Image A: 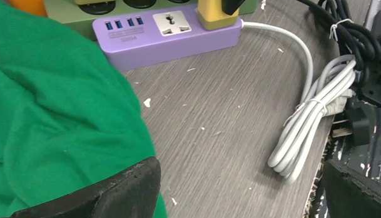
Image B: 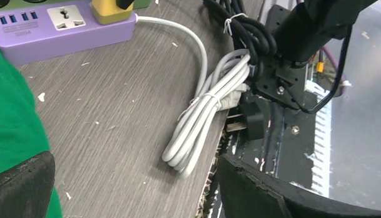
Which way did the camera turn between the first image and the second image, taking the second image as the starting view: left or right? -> Left
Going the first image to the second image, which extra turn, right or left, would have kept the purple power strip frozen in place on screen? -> Left
